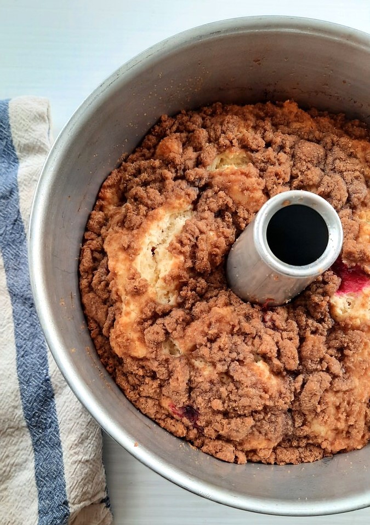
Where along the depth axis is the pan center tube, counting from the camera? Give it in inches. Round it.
16 inches
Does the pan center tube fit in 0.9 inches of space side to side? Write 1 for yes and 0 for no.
0
